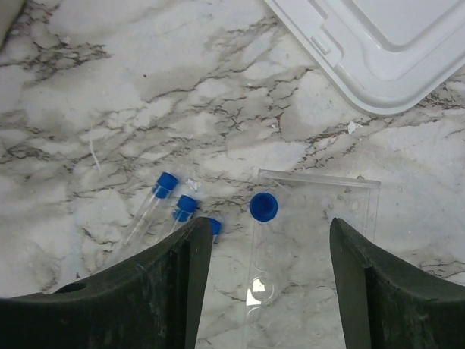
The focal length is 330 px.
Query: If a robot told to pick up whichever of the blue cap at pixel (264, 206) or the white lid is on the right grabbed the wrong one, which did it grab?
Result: the blue cap
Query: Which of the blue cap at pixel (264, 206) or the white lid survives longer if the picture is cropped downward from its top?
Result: the blue cap
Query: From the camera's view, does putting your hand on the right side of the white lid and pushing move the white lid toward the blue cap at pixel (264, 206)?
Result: yes
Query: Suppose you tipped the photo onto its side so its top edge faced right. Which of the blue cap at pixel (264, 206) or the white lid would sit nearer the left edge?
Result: the blue cap
